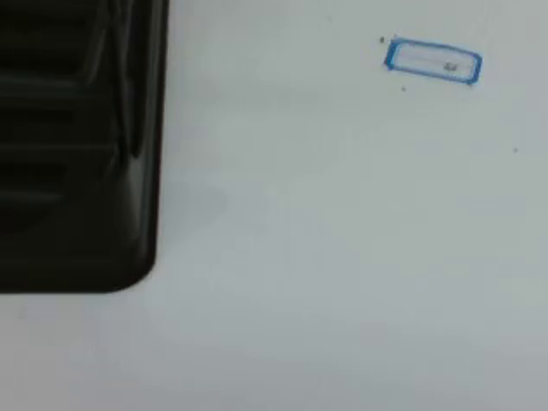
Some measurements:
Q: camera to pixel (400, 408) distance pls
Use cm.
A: Looks like 30.1 cm.
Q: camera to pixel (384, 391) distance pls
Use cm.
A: Looks like 30.5 cm.
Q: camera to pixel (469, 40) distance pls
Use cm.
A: Looks like 44.7 cm.
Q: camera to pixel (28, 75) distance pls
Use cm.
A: Looks like 37.4 cm.
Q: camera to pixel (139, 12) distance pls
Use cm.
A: Looks like 39.5 cm.
